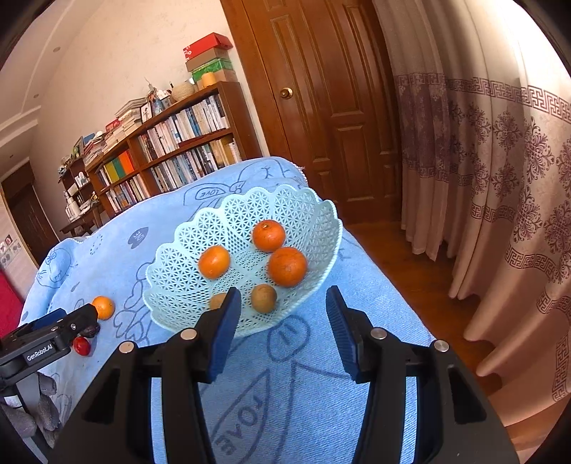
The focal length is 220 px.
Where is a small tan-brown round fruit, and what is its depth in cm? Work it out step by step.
Position in the image: (264, 297)
Endpoints: (263, 283), (263, 313)
Span in the image = 313 - 283 = 30 px
True span ~ 2.7 cm
Distance = focal length * true span / span in the image = 220 * 2.7 / 30 = 19.8 cm
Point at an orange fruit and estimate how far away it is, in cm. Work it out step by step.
Position in the image: (288, 263)
Endpoints: (267, 266), (307, 266)
Span in the image = 307 - 267 = 40 px
True span ~ 3.7 cm
Distance = focal length * true span / span in the image = 220 * 3.7 / 40 = 20.4 cm
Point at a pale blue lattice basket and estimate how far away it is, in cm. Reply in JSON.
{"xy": [179, 293], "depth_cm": 21.7}
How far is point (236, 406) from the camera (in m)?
0.13
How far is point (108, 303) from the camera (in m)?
0.23
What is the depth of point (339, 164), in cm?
125.4
